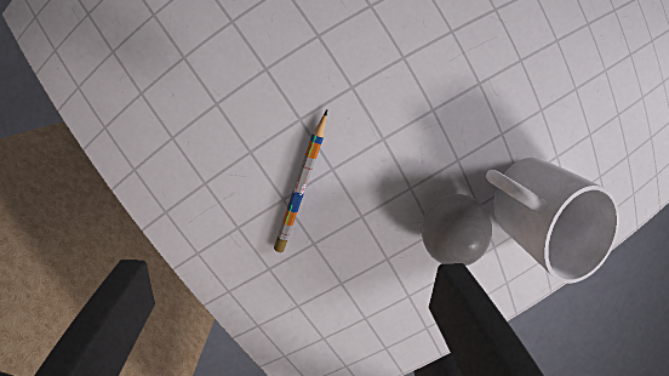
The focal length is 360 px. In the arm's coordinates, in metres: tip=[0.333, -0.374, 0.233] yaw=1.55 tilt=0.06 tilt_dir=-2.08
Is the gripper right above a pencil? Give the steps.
Pencil: at (301, 184)
Where the gripper would land: (303, 180)
Offset right in the image ≈ -0.002 m
Offset up in the image ≈ -0.003 m
Image right, in the arm's axes = (cos(yaw), sin(yaw)) = (cos(1.55), sin(1.55)) = (0.021, 1.000)
Image up, in the arm's axes = (-sin(yaw), cos(yaw)) = (-1.000, 0.021)
Move = offset right · image right + offset up · image up = -0.002 · (0.021, 1.000) + (-0.003) · (-1.000, 0.021) = (0.003, -0.002) m
Goal = tip + move = (0.333, -0.374) + (0.003, -0.002) = (0.336, -0.376) m
Length of the move = √(0.003² + (-0.002)²) = 0.004 m
Lined up (within 0.02 m)? 0.004 < 0.02, so yes
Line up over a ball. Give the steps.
Ball: at (456, 229)
Where the gripper would land: (303, 180)
Offset right in the image ≈ 0.108 m
Offset up in the image ≈ -0.018 m
Image right, in the arm's axes = (cos(yaw), sin(yaw)) = (cos(1.55), sin(1.55)) = (0.021, 1.000)
Image up, in the arm's axes = (-sin(yaw), cos(yaw)) = (-1.000, 0.021)
Move = offset right · image right + offset up · image up = 0.108 · (0.021, 1.000) + (-0.018) · (-1.000, 0.021) = (0.020, 0.108) m
Goal = tip + move = (0.333, -0.374) + (0.020, 0.108) = (0.353, -0.266) m
Length of the move = √(0.020² + 0.108²) = 0.110 m
Lined up to begin with (within 0.02 m)? 0.110 ≥ 0.02, so no
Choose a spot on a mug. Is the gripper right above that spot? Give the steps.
Mug: at (575, 227)
Where the gripper would land: (303, 180)
Offset right in the image ≈ 0.234 m
Offset up in the image ≈ -0.016 m
Image right, in the arm's axes = (cos(yaw), sin(yaw)) = (cos(1.55), sin(1.55)) = (0.021, 1.000)
Image up, in the arm's axes = (-sin(yaw), cos(yaw)) = (-1.000, 0.021)
Move = offset right · image right + offset up · image up = 0.234 · (0.021, 1.000) + (-0.016) · (-1.000, 0.021) = (0.021, 0.234) m
Goal = tip + move = (0.333, -0.374) + (0.021, 0.234) = (0.354, -0.140) m
Length of the move = √(0.021² + 0.234²) = 0.235 m
Lined up (within 0.02 m)? 0.235 ≥ 0.02, so no
